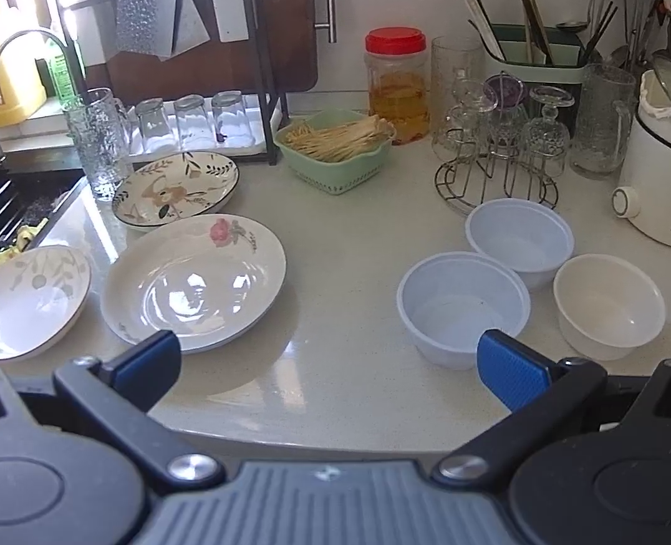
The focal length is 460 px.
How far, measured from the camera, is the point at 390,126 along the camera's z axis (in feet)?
1.870

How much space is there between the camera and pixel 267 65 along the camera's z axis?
61.0cm

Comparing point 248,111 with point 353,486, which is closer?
point 353,486

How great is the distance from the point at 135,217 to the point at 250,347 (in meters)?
0.278

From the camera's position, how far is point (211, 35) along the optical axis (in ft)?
1.824

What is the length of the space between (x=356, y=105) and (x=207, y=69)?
0.859ft

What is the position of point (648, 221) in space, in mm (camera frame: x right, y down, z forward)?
(386, -53, 474)

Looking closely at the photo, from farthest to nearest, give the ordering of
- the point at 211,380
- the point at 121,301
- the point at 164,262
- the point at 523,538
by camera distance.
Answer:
the point at 164,262 > the point at 121,301 > the point at 211,380 > the point at 523,538

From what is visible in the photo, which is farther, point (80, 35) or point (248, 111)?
point (248, 111)

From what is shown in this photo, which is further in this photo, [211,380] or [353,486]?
[211,380]

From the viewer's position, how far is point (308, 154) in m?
0.589

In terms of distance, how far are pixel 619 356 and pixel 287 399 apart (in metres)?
0.296

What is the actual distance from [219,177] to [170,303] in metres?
0.232

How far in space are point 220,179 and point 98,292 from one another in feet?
0.776

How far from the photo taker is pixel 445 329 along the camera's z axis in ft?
1.382

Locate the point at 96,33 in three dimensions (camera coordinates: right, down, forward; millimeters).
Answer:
(-341, -331, 529)

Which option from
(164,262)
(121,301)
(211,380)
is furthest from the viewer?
(164,262)

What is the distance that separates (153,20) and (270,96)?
0.216m

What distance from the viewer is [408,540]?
0.046 metres

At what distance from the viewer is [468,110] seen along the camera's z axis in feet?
1.778

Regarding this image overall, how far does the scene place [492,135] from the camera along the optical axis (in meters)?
0.555

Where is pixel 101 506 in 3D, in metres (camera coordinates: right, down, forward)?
(-0.028, 0.030, 0.046)

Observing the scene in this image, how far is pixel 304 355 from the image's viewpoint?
415mm
